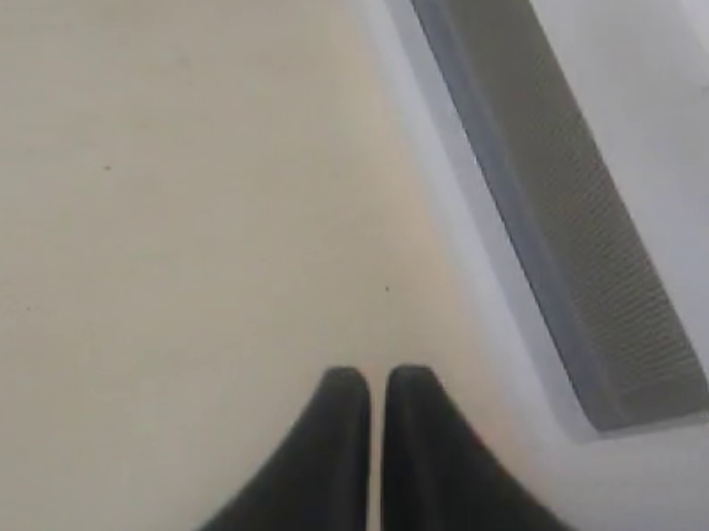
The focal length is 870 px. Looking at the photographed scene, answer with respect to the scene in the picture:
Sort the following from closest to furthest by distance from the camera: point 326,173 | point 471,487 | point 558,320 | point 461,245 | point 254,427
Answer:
point 471,487 < point 558,320 < point 461,245 < point 254,427 < point 326,173

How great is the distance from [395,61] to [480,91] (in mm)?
51

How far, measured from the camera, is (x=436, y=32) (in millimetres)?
341

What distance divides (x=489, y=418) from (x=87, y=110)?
0.23 meters

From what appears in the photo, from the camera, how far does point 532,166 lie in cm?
29.8

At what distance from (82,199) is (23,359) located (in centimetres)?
7.5

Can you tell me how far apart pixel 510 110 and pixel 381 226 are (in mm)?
114

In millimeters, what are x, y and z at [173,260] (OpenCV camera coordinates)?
(-81, -3, 396)

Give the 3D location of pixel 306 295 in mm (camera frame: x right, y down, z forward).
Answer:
(-21, 13, 392)

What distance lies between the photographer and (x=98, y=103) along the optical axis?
0.42m

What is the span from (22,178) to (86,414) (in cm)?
11.4

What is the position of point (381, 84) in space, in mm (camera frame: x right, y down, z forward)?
(13, -88, 423)

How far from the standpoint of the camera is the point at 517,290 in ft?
1.05

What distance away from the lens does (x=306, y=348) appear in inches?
15.18

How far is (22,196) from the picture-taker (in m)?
0.40

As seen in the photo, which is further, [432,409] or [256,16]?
[256,16]

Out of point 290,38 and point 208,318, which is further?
point 290,38

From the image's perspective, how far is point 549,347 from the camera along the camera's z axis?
0.32m

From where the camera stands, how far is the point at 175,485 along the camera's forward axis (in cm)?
36.8

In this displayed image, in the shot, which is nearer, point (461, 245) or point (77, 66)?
point (461, 245)

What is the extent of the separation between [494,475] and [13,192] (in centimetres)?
36.3

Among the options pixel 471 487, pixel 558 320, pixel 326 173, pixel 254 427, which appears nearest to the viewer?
pixel 471 487

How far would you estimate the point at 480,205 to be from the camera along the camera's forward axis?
1.083 ft
